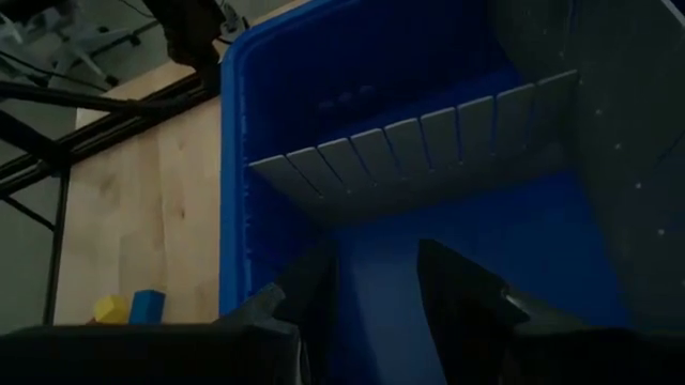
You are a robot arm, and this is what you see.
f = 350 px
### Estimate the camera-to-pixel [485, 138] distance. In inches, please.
12.0

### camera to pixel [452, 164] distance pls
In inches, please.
13.0

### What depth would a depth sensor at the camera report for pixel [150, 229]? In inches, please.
23.1

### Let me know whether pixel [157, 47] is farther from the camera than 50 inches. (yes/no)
Yes

